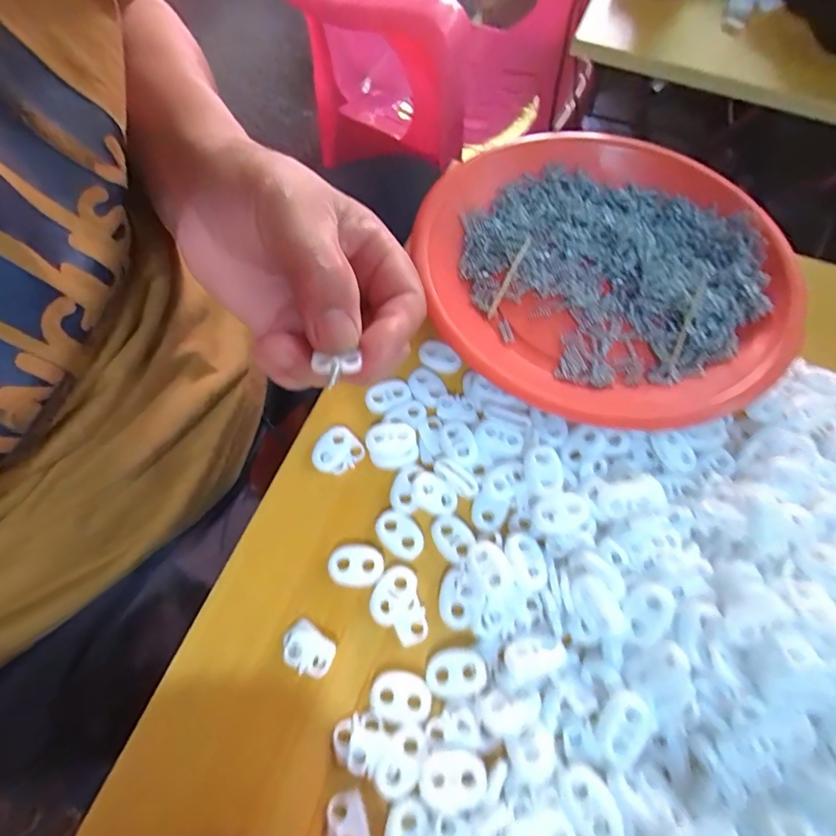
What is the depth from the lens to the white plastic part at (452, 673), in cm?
16.8
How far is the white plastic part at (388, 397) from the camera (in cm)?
21.9
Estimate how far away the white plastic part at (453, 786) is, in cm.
15.2
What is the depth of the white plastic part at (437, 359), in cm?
22.8
